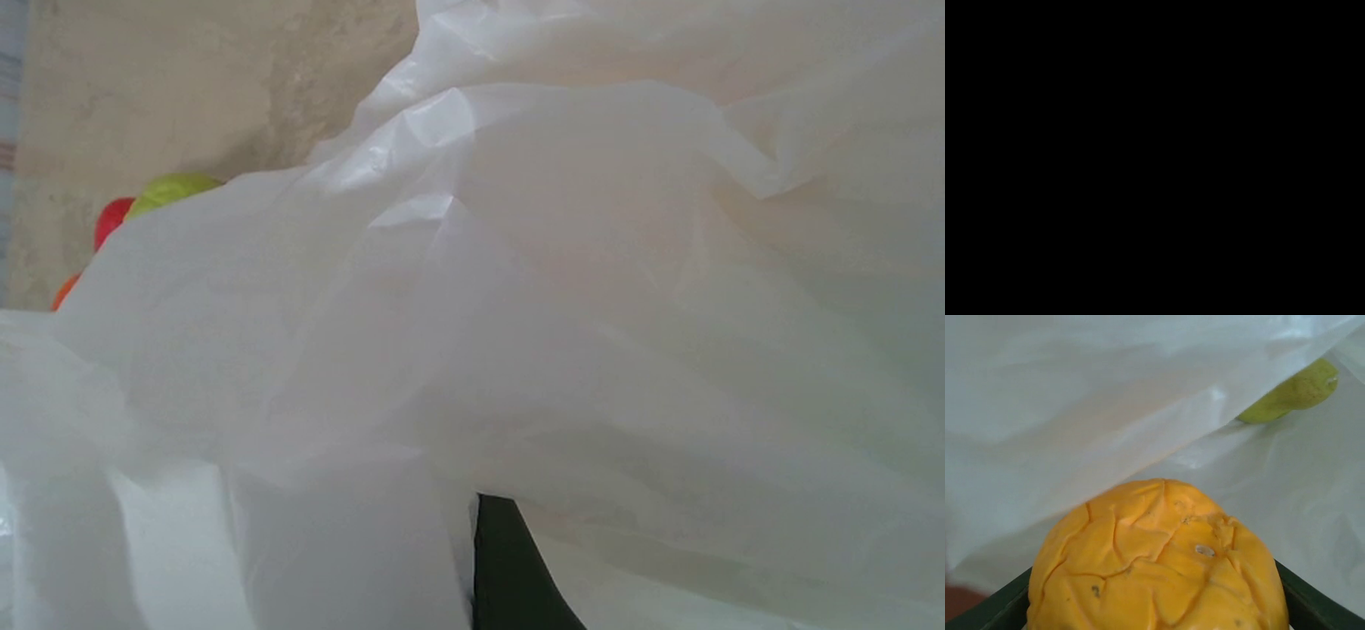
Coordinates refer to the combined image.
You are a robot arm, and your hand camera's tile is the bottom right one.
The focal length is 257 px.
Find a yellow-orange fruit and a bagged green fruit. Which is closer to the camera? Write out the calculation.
Yellow-orange fruit: pixel (1158, 564), depth ≈ 6.7 cm
Bagged green fruit: pixel (1292, 390), depth ≈ 18.5 cm
Depths: 6.7 < 18.5
Answer: yellow-orange fruit
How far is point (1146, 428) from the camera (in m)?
0.201
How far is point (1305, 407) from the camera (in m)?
0.187
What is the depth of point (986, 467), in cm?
16.7
